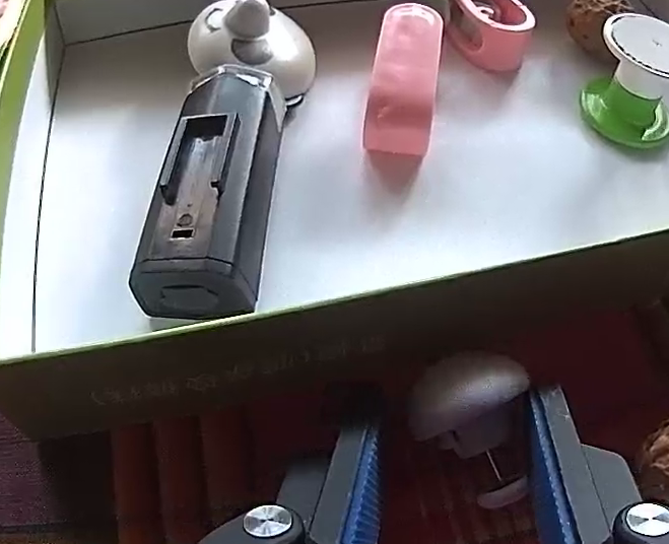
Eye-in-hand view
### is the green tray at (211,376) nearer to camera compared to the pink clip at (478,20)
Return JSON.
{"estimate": true}

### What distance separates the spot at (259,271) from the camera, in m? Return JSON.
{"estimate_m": 0.140}

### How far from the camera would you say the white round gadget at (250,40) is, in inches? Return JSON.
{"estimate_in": 6.7}

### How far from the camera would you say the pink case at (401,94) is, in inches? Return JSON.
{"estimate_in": 6.2}

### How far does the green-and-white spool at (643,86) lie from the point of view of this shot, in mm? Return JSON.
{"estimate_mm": 163}

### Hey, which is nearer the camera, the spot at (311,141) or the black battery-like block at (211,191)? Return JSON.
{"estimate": "black battery-like block at (211,191)"}

